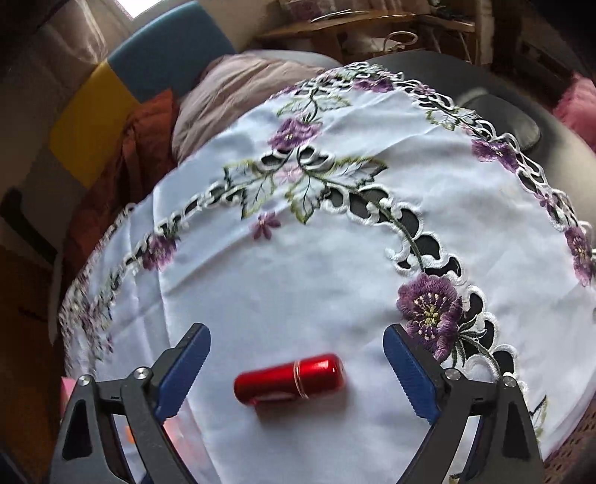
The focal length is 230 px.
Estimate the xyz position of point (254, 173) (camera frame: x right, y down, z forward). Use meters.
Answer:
(-0.045, -0.093, 0.229)

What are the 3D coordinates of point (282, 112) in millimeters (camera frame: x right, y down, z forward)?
(-19, -198, 260)

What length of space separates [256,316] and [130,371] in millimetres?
181

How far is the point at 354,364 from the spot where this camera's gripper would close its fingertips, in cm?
4.6

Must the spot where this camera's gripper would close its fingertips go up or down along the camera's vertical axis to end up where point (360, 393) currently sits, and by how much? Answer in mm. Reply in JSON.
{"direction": "down", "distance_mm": 46}

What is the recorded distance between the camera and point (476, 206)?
0.138m

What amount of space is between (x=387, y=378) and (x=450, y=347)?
4.5 cm

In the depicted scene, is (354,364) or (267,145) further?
(267,145)

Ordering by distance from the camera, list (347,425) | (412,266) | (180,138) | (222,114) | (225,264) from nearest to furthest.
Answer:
(347,425)
(412,266)
(225,264)
(222,114)
(180,138)

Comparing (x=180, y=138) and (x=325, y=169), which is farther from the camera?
(x=180, y=138)

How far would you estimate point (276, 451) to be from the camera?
12.0cm

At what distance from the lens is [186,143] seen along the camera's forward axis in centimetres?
38.9

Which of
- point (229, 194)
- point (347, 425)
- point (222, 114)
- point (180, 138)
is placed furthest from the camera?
point (180, 138)

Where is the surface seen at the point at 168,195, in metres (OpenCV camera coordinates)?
(-0.177, -0.091, 0.274)

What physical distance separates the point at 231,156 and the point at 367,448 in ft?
1.041

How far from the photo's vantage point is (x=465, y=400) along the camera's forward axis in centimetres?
4.8

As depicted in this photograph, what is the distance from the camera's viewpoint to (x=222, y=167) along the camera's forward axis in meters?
0.254

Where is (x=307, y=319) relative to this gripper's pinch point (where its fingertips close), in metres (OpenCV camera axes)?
(0.007, 0.004, 0.025)

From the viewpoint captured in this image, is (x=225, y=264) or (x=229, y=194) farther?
(x=229, y=194)

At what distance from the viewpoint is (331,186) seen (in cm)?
19.0

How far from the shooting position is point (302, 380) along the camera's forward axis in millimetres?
119

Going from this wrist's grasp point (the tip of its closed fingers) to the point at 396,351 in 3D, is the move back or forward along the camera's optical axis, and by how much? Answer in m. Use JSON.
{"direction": "back", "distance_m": 0.036}

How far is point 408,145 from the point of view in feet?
0.589

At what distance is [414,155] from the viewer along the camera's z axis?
174 millimetres

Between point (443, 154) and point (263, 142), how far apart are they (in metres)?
0.198

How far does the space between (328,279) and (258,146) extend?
18.5cm

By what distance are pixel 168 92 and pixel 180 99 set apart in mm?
79
